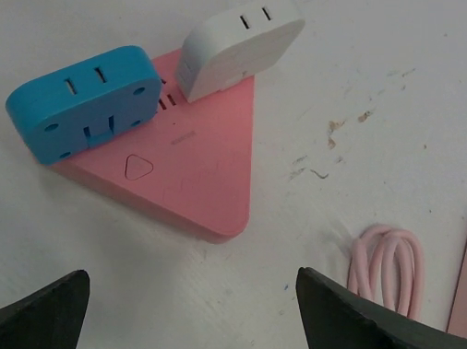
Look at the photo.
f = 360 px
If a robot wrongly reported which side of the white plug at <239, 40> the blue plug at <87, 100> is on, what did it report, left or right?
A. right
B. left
A. right
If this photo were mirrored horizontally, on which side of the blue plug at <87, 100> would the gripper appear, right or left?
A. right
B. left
B. left
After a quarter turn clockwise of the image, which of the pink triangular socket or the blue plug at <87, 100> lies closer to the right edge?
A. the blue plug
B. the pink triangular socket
A. the blue plug
